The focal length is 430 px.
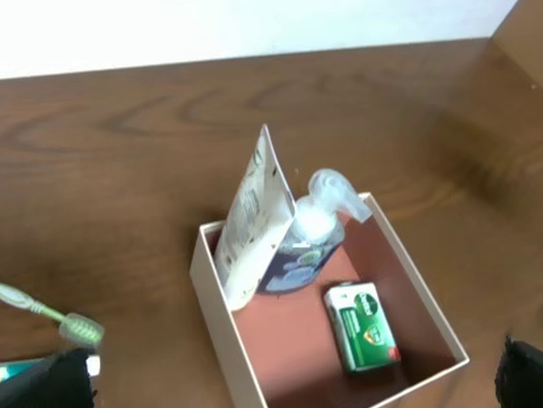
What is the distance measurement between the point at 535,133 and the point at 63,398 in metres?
0.904

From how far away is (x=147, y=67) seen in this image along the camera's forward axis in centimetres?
61.7

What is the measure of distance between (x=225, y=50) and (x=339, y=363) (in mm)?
477

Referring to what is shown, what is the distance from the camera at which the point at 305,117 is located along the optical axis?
64.1 centimetres

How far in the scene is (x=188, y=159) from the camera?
538mm

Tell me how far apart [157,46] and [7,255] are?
1.103 ft

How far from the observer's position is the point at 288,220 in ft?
0.903

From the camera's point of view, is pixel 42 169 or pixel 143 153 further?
pixel 143 153

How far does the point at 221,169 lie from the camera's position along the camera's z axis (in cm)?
54.2

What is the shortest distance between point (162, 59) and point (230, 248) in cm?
38.9

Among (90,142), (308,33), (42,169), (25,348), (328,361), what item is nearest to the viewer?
(25,348)

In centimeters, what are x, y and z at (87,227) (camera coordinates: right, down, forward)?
(-19.2, 2.4, 45.0)

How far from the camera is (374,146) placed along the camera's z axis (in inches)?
25.40

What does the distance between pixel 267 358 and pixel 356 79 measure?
51.2cm

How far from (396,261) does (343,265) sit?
84mm

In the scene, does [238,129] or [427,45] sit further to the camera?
[427,45]

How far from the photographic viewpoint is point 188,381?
0.385 meters

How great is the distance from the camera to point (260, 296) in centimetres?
45.0

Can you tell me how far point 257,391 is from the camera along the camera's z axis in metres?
0.308

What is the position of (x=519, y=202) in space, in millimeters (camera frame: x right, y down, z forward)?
(392, -3, 657)

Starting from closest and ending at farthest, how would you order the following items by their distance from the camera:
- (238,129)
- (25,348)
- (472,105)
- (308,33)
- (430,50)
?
(25,348)
(238,129)
(308,33)
(472,105)
(430,50)

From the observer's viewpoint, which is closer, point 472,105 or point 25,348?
point 25,348

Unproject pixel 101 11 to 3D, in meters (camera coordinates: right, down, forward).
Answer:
(-0.203, -0.230, 0.521)
